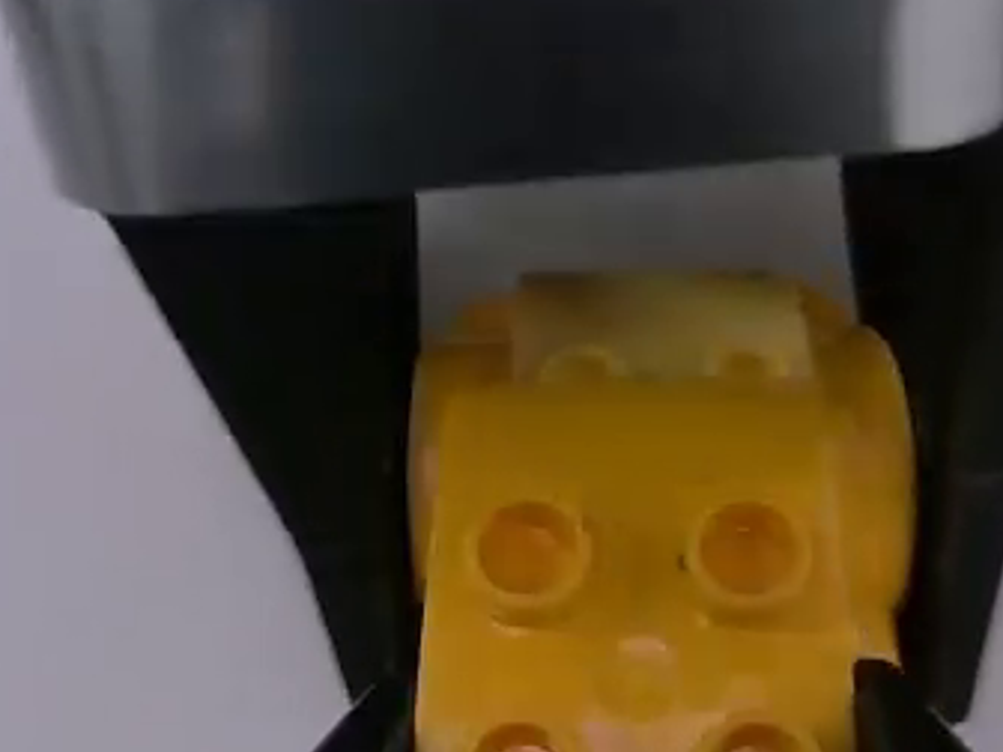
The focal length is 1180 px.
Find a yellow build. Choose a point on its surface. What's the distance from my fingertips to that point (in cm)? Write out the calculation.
Where the fingertips would meet: pixel (642, 735), depth ≈ 9.5 cm
Yellow build: pixel (661, 464), depth ≈ 9.7 cm
Forward = object depth − fingertip depth = 9.7 − 9.5 = 0.2 cm
Right of the fingertips ≈ 0.2 cm
Down from the fingertips ≈ -2.2 cm
Total distance = √(forward² + right² + down²) = √(0.2² + 0.2² + (-2.2)²) = 2.2 cm
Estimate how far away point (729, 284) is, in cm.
11.6
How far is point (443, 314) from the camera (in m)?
0.17
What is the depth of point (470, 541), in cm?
9.1
